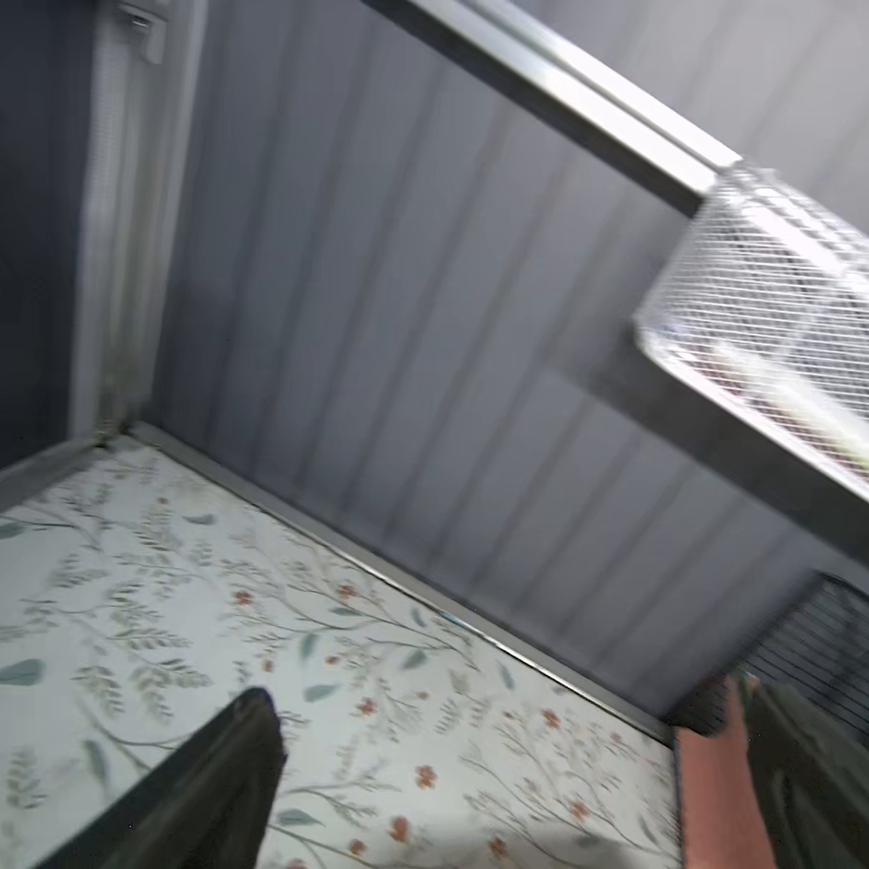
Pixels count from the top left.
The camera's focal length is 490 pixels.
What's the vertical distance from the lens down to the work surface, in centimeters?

41 cm

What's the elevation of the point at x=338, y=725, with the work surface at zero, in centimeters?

0 cm

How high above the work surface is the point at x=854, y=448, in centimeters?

37 cm

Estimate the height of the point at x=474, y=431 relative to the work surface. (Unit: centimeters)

18 cm

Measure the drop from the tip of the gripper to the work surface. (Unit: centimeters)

33 cm

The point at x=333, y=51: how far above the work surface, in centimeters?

39 cm

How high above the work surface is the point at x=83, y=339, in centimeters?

8 cm

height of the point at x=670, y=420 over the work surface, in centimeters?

29 cm

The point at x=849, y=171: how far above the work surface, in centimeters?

50 cm

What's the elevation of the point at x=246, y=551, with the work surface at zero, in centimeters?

0 cm

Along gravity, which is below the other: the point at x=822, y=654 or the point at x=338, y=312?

the point at x=822, y=654

